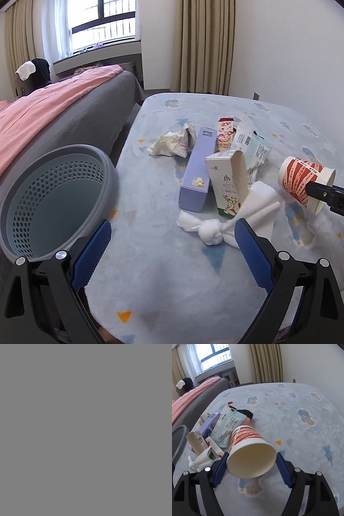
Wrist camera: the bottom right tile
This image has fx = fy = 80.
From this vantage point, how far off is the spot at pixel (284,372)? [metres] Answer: The depth is 1.278 metres.
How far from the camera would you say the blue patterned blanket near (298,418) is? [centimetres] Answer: Depth: 23.5 centimetres.
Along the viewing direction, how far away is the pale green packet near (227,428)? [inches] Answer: Somewhere near 7.5 inches.
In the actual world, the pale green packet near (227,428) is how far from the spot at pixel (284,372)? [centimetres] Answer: I get 171.6 centimetres.
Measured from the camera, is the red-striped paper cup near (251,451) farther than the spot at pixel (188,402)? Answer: No.
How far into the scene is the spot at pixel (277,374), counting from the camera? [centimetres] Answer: 146.2 centimetres.
